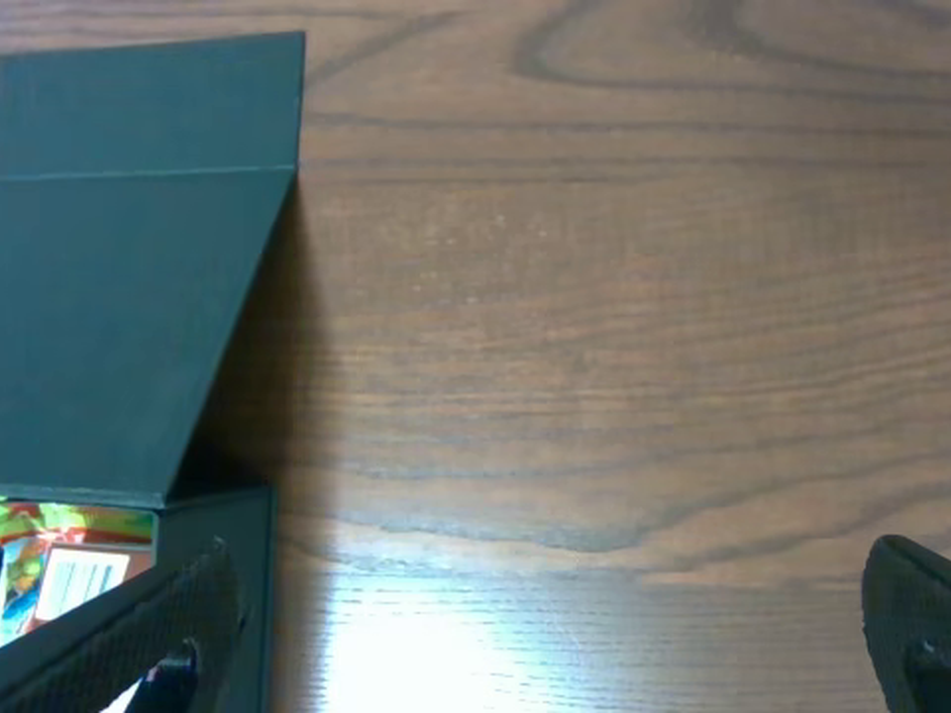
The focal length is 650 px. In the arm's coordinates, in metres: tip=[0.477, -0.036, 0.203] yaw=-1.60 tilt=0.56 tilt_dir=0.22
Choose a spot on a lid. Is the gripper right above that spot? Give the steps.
Lid: at (86, 268)
Going straight down, the gripper lands at: (612, 479)
Offset right in the image ≈ -0.264 m
Offset up in the image ≈ 0.102 m
Image right, in the arm's axes = (cos(yaw), sin(yaw)) = (cos(-1.60), sin(-1.60)) = (-0.029, -1.000)
Image up, in the arm's axes = (-sin(yaw), cos(yaw)) = (1.000, -0.029)
Move = offset right · image right + offset up · image up = -0.264 · (-0.029, -1.000) + 0.102 · (1.000, -0.029) = (0.110, 0.261) m
Goal = tip + move = (0.477, -0.036) + (0.110, 0.261) = (0.587, 0.225) m
Length of the move = √(0.110² + 0.261²) = 0.283 m
Lined up (within 0.02 m)? 0.283 ≥ 0.02, so no
